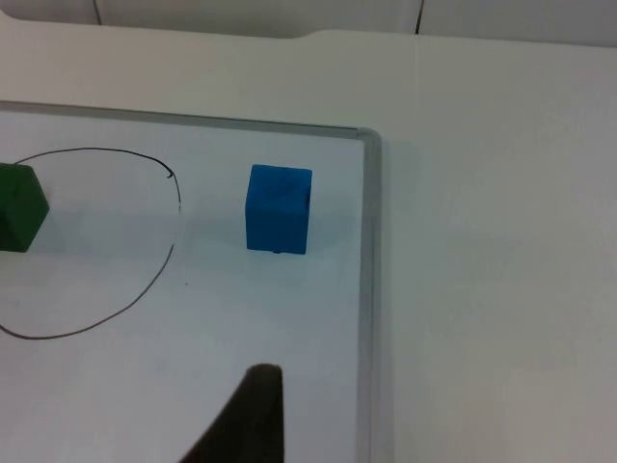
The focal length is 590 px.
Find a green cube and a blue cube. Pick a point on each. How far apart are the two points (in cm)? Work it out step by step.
Green cube: pixel (24, 207), depth ≈ 44.6 cm
Blue cube: pixel (277, 207), depth ≈ 44.2 cm
Gap across the image ≈ 19.0 cm
Depth gap = 44.6 − 44.2 = 0.4 cm
Distance = √(gap across the image² + depth gap²) = √(19.0² + 0.4²) = 19.0 cm
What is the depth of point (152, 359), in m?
0.413
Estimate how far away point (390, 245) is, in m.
0.493
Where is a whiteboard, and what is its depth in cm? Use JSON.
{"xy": [129, 390], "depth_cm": 39.7}
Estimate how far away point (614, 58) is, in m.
0.690
